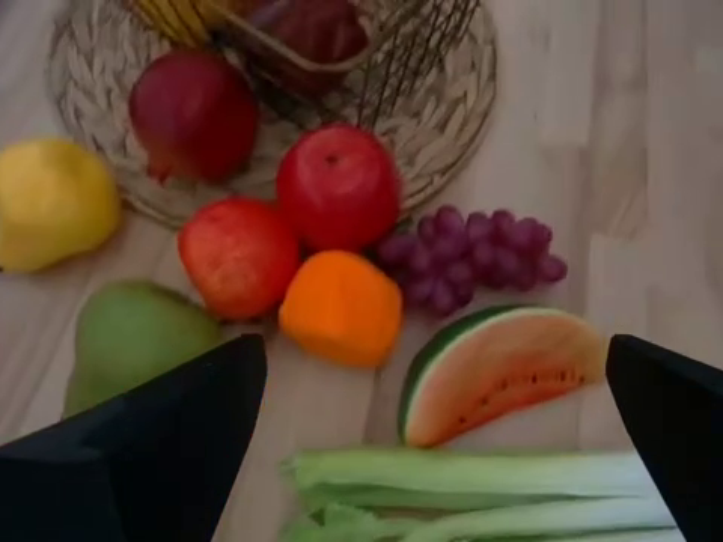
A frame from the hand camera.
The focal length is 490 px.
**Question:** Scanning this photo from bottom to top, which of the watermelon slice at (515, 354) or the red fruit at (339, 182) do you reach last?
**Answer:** the red fruit

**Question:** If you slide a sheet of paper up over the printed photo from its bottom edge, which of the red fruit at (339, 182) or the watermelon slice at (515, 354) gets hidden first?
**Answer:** the watermelon slice

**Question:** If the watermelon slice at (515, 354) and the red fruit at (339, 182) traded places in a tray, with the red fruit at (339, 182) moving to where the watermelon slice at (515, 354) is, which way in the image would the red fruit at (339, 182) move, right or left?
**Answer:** right

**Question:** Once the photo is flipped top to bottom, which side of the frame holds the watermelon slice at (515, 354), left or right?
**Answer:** right

